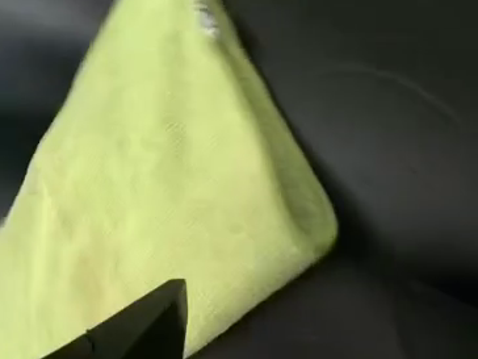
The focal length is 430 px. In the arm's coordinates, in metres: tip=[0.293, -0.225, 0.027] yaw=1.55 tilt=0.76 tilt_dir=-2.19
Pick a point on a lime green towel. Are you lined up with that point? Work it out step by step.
Lime green towel: at (172, 190)
Where the gripper would land, going straight down: (346, 291)
Error right in the image ≈ -0.076 m
Error up in the image ≈ 0.038 m
Image right, in the arm's axes = (cos(yaw), sin(yaw)) = (cos(1.55), sin(1.55)) = (0.021, 1.000)
Image up, in the arm's axes = (-sin(yaw), cos(yaw)) = (-1.000, 0.021)
Move = error right × image right + error up × image up = -0.076 × (0.021, 1.000) + 0.038 × (-1.000, 0.021) = (-0.040, -0.075) m
Target = tip + move = (0.293, -0.225) + (-0.040, -0.075) = (0.253, -0.300) m
Length of the move = √((-0.040)² + (-0.075)²) = 0.085 m
Lined up (within 0.02 m)? 0.085 ≥ 0.02, so no
